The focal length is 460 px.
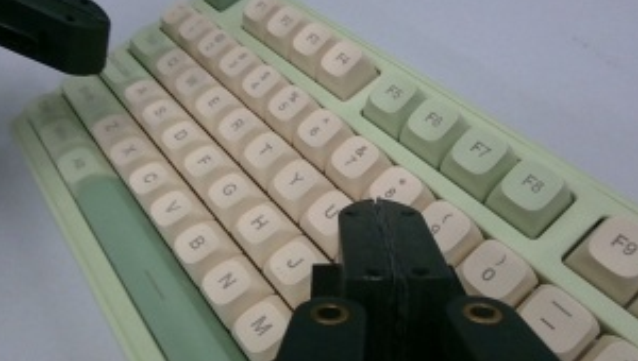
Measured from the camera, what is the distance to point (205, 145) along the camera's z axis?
0.582ft

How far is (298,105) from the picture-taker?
0.173 meters

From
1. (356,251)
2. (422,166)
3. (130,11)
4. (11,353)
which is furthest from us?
(130,11)

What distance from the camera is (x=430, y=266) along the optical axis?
0.251 feet

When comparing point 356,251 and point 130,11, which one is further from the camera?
point 130,11

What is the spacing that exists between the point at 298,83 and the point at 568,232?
11.3 cm

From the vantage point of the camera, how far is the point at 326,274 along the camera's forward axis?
3.29 inches

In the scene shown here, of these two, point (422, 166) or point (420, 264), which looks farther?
point (422, 166)

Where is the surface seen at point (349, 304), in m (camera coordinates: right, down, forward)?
(0.005, 0.019, 0.070)

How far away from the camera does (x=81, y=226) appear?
0.173m

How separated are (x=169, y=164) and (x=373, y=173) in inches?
3.24

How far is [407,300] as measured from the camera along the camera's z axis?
73 millimetres

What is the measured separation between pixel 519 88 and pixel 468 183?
0.087 metres

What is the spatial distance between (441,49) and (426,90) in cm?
7.5

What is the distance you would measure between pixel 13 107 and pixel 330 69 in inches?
7.83

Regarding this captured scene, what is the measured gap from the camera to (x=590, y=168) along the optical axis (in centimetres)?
17.2

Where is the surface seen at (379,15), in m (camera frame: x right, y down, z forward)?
(0.033, -0.089, 0.256)

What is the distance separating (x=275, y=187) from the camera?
15.8 centimetres

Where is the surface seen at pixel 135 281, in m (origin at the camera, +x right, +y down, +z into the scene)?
(-0.059, 0.033, 0.150)

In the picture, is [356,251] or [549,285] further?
[549,285]

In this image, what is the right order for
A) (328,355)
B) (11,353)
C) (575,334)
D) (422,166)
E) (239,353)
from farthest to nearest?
(11,353)
(422,166)
(239,353)
(575,334)
(328,355)

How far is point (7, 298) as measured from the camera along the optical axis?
0.619ft

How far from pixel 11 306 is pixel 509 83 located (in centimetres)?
23.0
